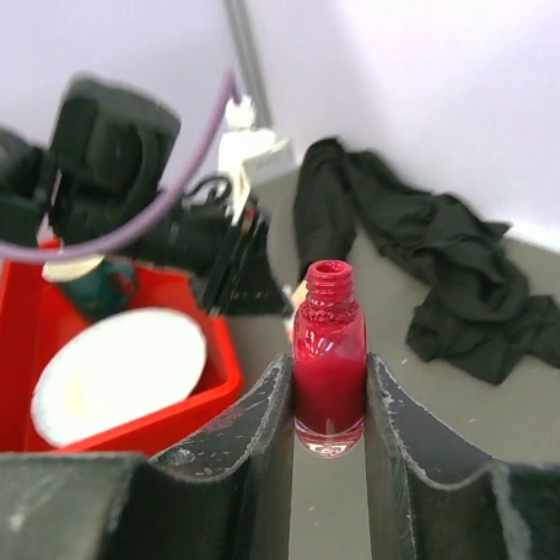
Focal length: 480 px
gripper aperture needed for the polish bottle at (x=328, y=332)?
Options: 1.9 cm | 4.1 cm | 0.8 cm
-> 1.9 cm
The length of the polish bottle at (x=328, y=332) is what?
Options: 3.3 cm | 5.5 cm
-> 5.5 cm
